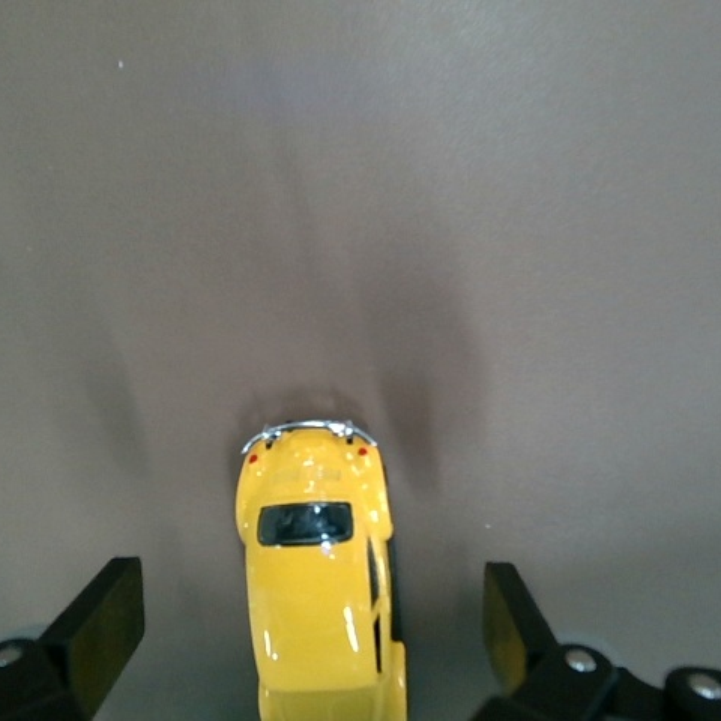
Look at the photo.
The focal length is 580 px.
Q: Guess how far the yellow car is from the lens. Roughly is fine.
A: 15cm
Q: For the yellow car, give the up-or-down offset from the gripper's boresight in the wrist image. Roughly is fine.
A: up 2cm
